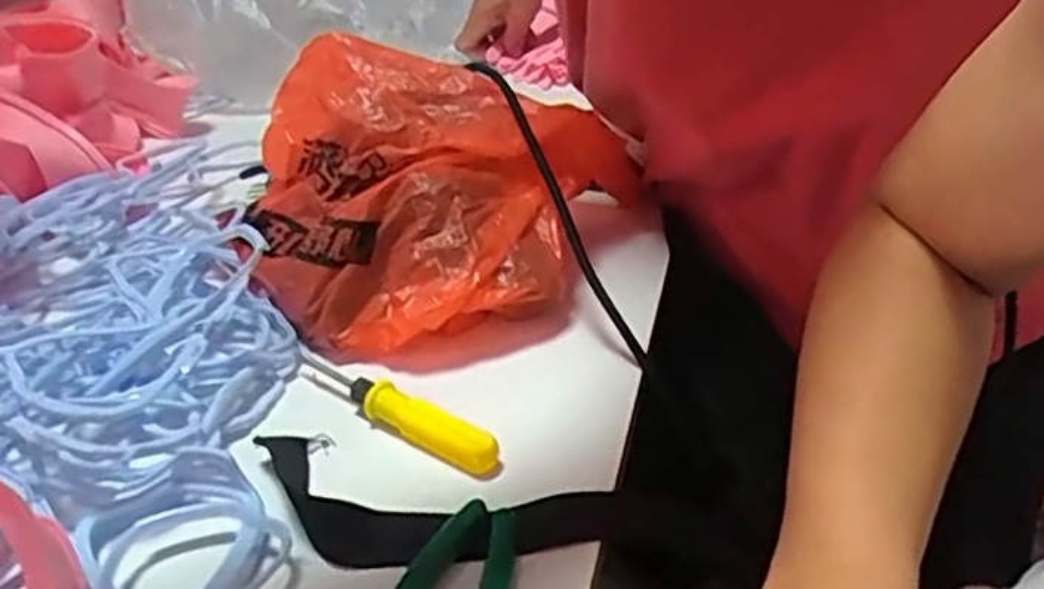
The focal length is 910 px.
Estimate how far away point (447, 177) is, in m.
0.47
